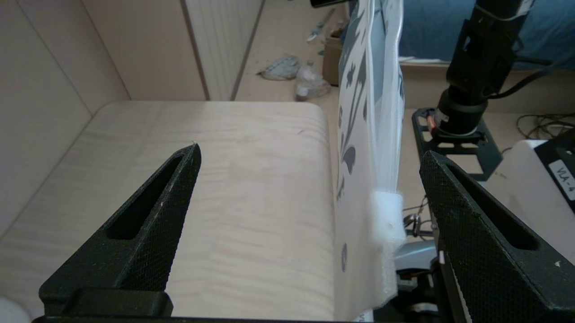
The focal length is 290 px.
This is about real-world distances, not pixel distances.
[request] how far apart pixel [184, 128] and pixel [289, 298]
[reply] It's about 281 mm.
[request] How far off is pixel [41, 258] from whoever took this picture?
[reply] Looks like 296 mm.
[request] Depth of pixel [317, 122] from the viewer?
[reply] Around 431 mm.
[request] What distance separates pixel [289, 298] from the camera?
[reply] Around 266 mm.
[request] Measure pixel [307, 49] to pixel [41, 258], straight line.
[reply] They're about 1867 mm apart.
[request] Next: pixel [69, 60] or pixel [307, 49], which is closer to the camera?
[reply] Pixel [69, 60] is in front.
